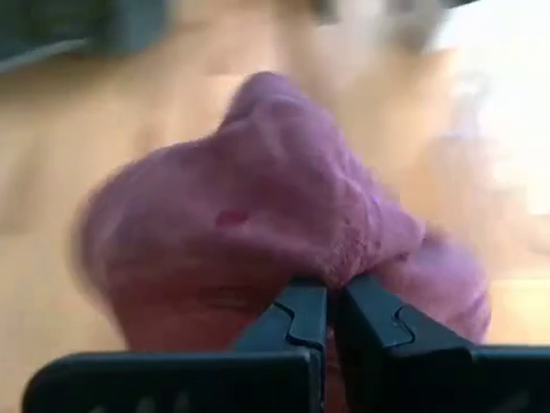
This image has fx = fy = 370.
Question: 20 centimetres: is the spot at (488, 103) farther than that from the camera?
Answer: Yes

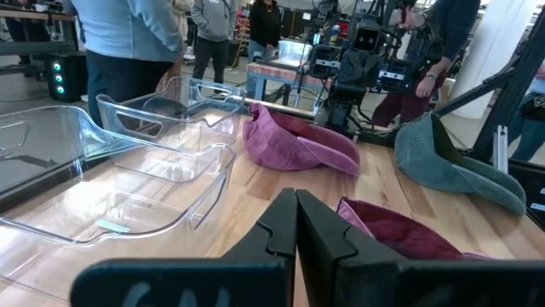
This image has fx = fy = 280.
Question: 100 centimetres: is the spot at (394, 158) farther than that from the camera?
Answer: No

